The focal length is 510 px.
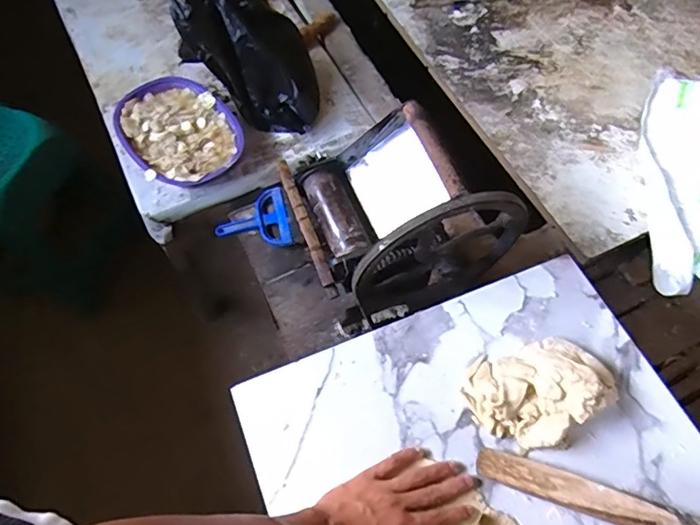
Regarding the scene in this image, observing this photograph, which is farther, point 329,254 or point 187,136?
point 187,136

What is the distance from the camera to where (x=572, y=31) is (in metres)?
1.250

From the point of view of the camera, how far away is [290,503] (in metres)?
0.571

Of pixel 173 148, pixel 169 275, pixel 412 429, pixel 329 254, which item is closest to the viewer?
pixel 412 429

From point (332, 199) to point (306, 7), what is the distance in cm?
81.9

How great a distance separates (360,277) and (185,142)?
22.83 inches

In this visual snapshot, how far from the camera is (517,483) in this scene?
1.819 feet

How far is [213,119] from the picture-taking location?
1089mm

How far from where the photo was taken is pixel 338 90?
47.73 inches

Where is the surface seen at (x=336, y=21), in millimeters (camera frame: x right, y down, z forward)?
(-35, -614, 1307)

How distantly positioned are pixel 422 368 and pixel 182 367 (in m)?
1.114

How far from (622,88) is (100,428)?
161.4cm

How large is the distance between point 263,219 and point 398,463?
581 mm

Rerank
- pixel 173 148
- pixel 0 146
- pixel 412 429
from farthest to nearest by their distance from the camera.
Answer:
pixel 0 146, pixel 173 148, pixel 412 429

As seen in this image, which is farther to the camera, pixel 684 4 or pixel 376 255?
pixel 684 4

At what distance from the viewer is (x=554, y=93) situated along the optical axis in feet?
3.791

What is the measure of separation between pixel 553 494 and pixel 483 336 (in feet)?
0.642

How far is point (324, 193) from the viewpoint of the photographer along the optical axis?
0.760 meters

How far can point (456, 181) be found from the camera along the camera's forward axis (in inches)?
26.23

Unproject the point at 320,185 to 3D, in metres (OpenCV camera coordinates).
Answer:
(-0.044, -0.115, 0.767)

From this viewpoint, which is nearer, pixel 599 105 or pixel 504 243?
pixel 504 243

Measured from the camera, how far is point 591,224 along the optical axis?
3.246ft

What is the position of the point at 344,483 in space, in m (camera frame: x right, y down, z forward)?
(-0.006, 0.246, 0.570)
